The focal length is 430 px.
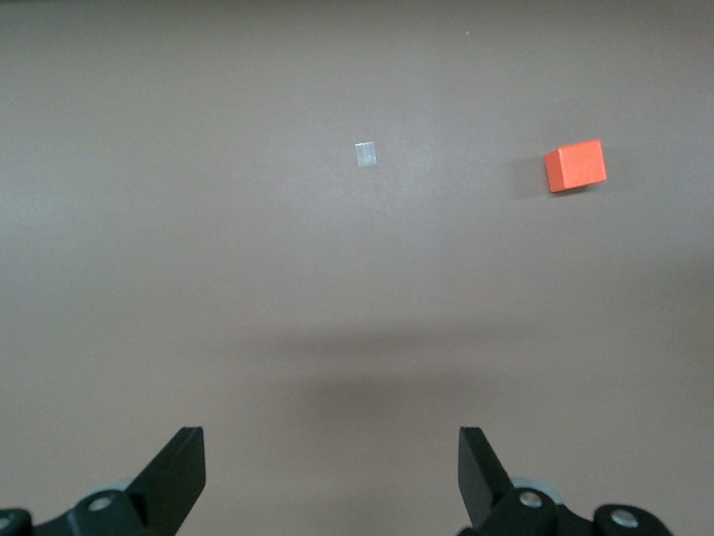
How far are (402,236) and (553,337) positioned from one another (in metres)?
0.240

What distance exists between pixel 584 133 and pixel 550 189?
0.081 m

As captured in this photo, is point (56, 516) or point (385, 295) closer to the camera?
point (385, 295)

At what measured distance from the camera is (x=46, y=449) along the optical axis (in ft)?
2.039

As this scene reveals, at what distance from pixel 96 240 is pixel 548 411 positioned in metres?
0.658

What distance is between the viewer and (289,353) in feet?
1.932

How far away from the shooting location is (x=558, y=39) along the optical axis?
21.21 inches

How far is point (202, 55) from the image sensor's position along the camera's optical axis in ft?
1.861

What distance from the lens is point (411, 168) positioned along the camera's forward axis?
562mm

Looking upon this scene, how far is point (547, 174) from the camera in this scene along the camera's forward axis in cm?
55.1

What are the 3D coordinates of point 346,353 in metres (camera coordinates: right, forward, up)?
(-0.019, 0.584, -0.108)

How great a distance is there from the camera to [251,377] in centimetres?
59.5

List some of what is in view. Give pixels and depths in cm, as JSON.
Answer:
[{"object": "orange-red cube", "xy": [575, 166], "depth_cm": 51.2}]

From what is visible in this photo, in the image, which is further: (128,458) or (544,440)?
(128,458)

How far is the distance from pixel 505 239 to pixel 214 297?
15.62 inches

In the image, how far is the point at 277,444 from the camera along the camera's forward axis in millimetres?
599

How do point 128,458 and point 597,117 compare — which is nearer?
point 597,117

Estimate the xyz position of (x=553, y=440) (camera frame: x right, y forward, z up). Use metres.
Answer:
(0.259, 0.575, -0.224)
